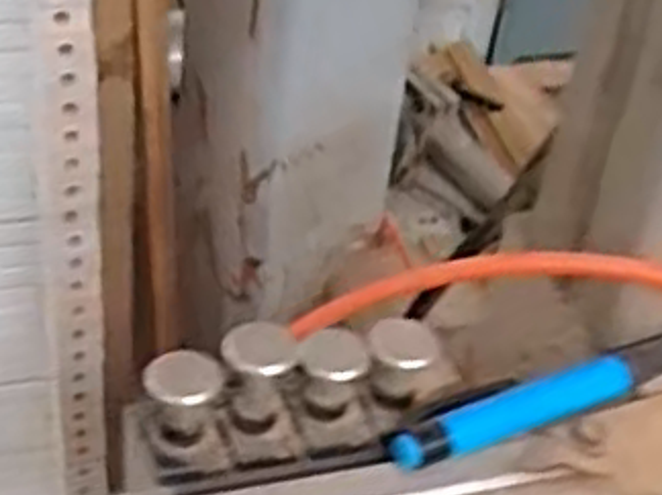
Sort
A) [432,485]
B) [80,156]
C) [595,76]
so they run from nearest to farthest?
[432,485]
[595,76]
[80,156]

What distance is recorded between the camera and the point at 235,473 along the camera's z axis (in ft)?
1.007

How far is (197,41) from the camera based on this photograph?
37.18 inches

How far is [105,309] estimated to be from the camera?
621mm

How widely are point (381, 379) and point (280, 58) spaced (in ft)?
1.847

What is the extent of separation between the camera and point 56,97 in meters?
0.532

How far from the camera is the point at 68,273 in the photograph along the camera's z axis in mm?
589

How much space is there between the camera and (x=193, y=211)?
1.055 metres

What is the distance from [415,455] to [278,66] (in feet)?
1.951

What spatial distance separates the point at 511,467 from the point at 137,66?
0.301 meters

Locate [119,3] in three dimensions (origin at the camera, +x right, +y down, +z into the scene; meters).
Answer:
(-0.093, -0.107, 0.512)

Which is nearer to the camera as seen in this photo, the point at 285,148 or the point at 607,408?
the point at 607,408

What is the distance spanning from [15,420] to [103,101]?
0.273 meters

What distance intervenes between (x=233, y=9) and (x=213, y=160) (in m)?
0.146

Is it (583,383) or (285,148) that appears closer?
(583,383)

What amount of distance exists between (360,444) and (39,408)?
18.07 inches

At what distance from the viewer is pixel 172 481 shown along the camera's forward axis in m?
0.303

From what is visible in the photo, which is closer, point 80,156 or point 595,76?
point 595,76

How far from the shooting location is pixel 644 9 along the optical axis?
1.053 feet

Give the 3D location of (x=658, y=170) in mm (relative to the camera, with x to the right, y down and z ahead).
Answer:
(93, -22, 331)

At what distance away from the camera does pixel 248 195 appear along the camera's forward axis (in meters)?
0.969

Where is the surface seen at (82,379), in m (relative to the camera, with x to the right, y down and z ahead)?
(-0.135, 0.072, 0.629)

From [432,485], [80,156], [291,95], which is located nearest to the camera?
[432,485]
